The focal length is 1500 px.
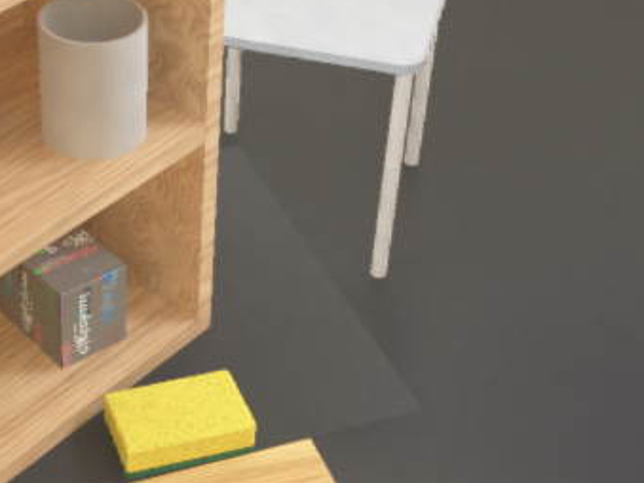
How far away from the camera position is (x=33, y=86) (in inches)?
46.28

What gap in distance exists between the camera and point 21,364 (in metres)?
1.210

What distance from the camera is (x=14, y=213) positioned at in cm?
104.2

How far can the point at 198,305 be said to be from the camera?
1.261 m

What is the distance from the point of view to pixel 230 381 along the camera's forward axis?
1.197 meters

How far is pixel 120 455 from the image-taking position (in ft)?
3.771

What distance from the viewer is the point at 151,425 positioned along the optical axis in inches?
45.27
